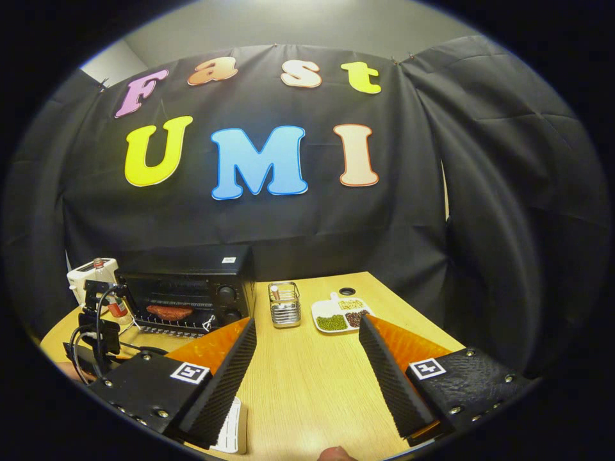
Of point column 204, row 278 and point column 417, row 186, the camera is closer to point column 204, row 278.
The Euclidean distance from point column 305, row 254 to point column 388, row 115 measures 0.775 metres.
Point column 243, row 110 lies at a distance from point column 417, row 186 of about 0.779 metres.
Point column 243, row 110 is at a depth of 0.647 metres.
